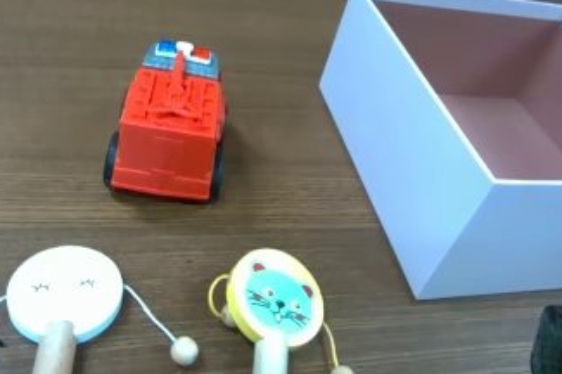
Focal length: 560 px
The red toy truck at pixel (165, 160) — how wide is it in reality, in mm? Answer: about 49 millimetres
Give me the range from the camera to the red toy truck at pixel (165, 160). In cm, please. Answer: about 28.1 centimetres
